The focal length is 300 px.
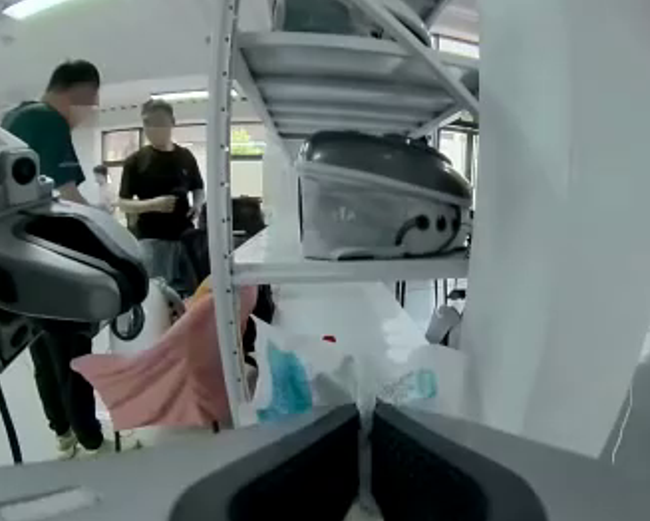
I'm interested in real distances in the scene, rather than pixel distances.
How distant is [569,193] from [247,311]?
4.002 ft

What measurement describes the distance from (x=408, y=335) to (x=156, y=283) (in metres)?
1.125

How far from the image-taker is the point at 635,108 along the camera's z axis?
0.181 metres

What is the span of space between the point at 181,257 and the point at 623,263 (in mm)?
1733

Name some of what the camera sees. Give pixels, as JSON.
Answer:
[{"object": "packet", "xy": [334, 366]}]

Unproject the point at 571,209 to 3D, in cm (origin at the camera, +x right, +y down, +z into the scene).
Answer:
(29.1, -6.3, 28.2)

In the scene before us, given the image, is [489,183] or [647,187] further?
[489,183]

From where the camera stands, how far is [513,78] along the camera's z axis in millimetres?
353

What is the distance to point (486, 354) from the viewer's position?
0.465 m

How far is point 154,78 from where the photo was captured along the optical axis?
355.9 centimetres

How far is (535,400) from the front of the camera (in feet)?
1.120

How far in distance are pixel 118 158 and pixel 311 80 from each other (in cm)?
652.3

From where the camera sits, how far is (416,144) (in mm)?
626

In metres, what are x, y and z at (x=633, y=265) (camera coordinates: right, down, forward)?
(0.303, 0.005, 0.204)

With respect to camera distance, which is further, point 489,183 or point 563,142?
point 489,183

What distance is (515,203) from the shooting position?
382mm

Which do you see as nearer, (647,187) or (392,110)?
(647,187)

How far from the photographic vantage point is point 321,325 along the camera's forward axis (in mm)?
1292
